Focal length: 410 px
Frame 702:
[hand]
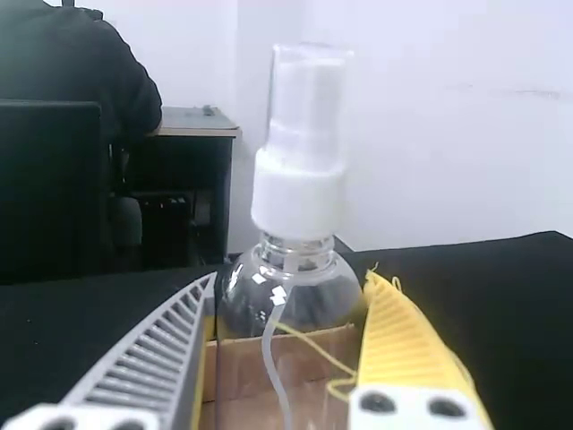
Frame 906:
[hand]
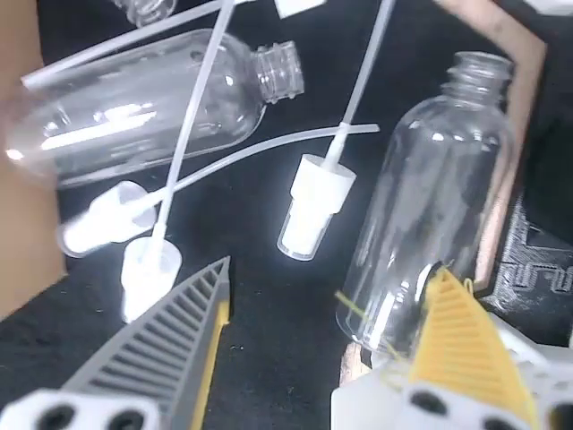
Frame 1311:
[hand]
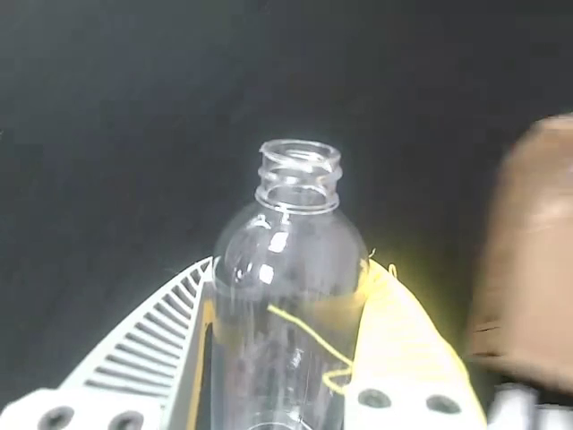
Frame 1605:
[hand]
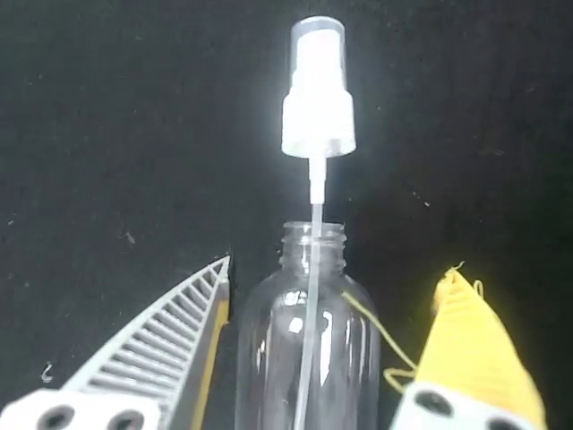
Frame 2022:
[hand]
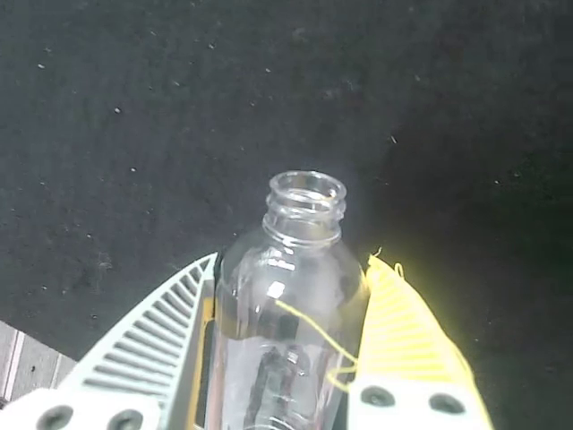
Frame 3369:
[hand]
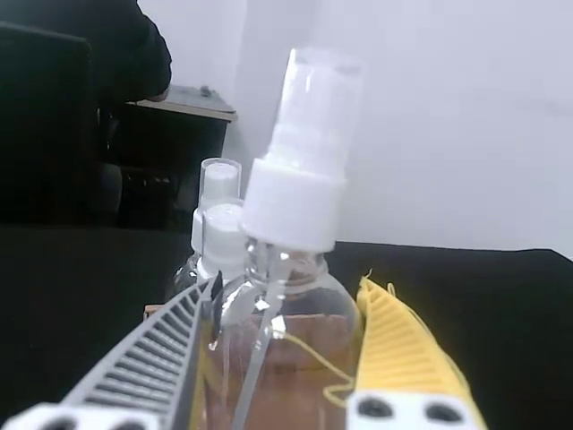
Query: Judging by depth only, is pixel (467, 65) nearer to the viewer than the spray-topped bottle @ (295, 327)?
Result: Nope.
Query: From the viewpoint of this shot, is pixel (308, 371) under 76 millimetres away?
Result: Nope.
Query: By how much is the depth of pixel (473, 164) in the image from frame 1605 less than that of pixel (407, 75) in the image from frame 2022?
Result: 32 millimetres.
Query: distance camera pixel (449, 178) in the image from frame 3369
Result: 849 millimetres.
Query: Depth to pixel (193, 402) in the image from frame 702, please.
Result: 92 millimetres.
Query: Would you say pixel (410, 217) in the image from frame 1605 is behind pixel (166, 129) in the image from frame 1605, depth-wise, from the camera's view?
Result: Nope.
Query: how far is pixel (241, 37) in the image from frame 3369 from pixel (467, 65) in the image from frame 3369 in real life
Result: 890 millimetres.
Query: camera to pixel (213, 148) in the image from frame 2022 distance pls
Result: 194 millimetres.
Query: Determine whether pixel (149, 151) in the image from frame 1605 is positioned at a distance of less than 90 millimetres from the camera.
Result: Nope.
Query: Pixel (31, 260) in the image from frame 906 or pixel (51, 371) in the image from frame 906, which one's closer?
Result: Pixel (31, 260) in the image from frame 906.
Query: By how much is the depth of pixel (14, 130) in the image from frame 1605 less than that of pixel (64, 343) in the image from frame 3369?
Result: 100 millimetres.
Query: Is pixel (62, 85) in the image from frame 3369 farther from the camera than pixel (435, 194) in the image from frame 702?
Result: Nope.
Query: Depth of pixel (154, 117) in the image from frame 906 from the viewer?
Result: 157 millimetres.
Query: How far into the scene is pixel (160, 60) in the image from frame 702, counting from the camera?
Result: 1677 millimetres.
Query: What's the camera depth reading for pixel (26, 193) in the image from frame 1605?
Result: 178 millimetres.
